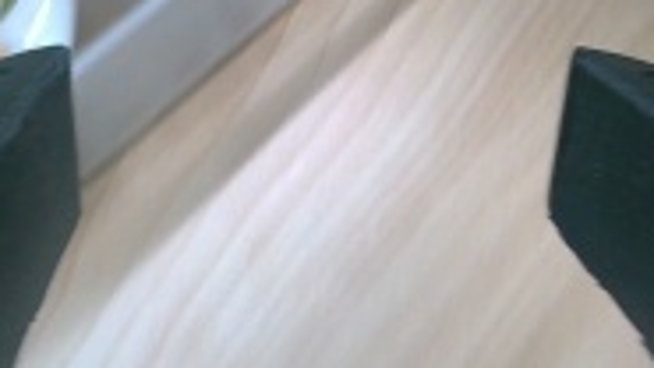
Q1. Looking at this photo, what's the depth of the point at column 627, row 178, in inches? A rough figure will do. Return JSON.
A1. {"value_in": 4}

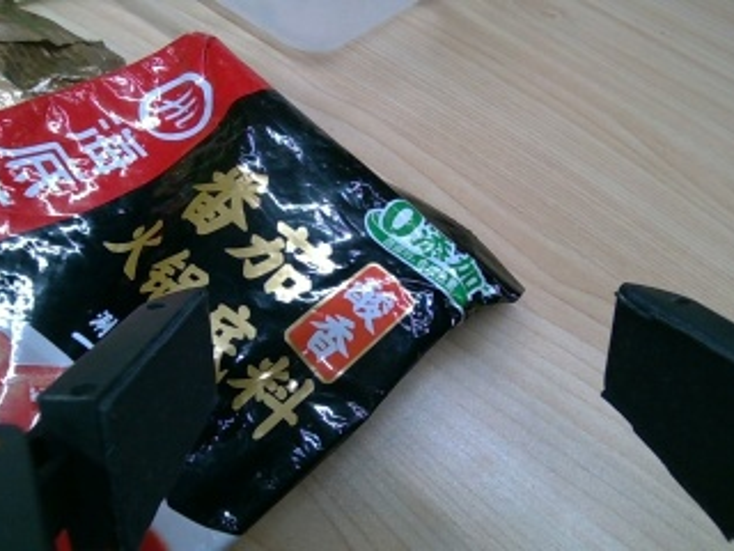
Q2. Looking at this photo, what's the depth of the point at column 51, row 168, in inches? A rough figure will do. Return JSON.
A2. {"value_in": 6}

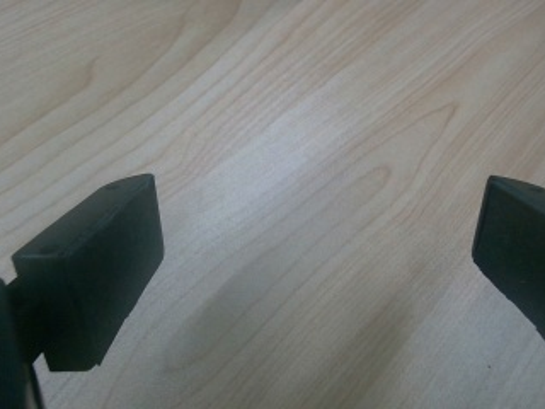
Q3. Looking at this photo, what's the depth of the point at column 154, row 26, in inches? A rough figure will do. Return JSON.
A3. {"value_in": 7}

